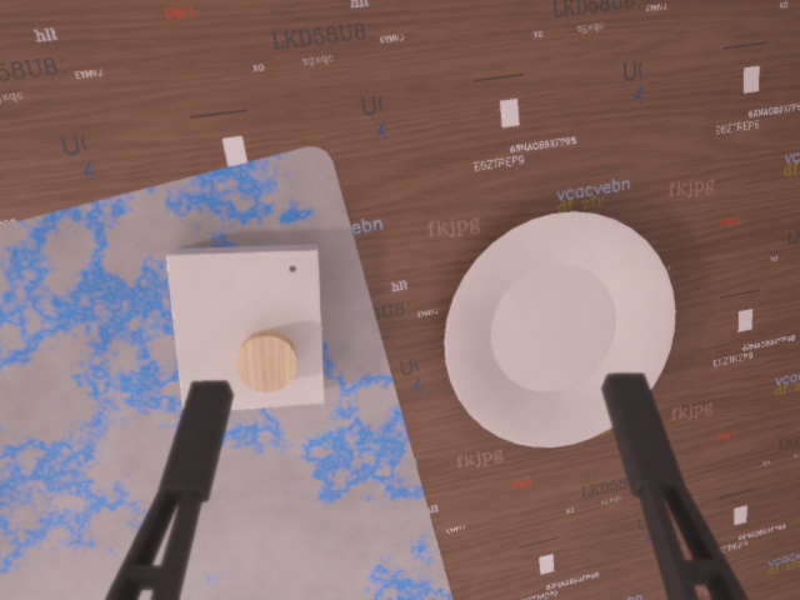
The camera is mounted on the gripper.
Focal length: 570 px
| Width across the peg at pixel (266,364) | 34 mm |
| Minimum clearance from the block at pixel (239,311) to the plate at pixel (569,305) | 76 mm |
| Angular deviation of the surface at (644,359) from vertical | 69 deg |
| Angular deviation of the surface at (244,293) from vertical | 90 deg |
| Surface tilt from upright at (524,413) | 69 deg |
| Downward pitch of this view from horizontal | 73 deg |
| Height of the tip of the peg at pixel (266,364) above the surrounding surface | 12 mm |
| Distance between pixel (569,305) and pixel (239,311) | 213 mm |
